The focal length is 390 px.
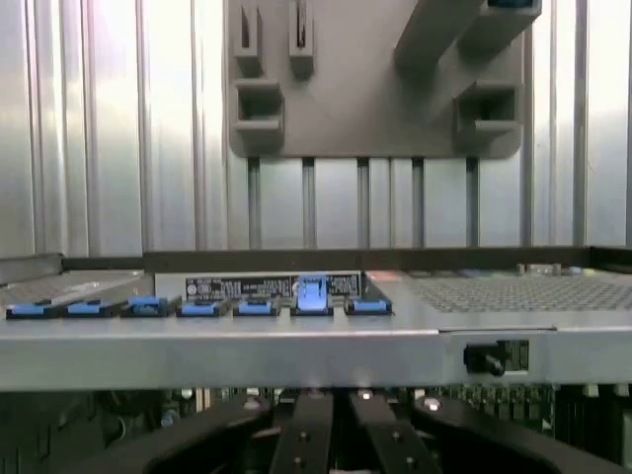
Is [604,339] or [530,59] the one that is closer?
[604,339]

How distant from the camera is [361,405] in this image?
10.3 centimetres

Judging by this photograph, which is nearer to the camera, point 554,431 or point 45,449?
point 45,449

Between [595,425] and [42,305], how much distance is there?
1.108 feet

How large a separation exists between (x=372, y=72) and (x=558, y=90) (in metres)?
0.14

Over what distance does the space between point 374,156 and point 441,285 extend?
0.12 m

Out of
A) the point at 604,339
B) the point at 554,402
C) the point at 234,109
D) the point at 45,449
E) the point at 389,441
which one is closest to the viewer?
the point at 389,441

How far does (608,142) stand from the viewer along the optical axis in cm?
28.2

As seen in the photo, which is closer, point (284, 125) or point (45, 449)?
point (45, 449)

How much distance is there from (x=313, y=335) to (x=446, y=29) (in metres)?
0.20

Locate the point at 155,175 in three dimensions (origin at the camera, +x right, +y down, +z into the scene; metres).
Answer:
(-0.116, -0.048, 0.281)

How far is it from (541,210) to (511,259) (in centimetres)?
5.1

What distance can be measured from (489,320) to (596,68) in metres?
0.26

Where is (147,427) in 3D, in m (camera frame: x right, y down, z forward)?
(-0.114, 0.126, 0.262)

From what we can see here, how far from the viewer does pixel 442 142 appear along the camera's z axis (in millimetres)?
280

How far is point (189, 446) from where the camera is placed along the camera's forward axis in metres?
0.08

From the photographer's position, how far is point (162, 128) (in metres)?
0.28

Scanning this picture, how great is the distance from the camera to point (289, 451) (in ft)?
0.26

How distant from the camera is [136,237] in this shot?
0.28 m

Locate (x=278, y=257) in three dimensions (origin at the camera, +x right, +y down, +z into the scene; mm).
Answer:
(-25, 11, 269)

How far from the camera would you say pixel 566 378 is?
4.59 inches

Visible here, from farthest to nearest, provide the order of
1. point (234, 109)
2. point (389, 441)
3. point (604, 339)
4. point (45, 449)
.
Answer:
point (234, 109), point (45, 449), point (604, 339), point (389, 441)

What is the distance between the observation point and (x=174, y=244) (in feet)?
0.93
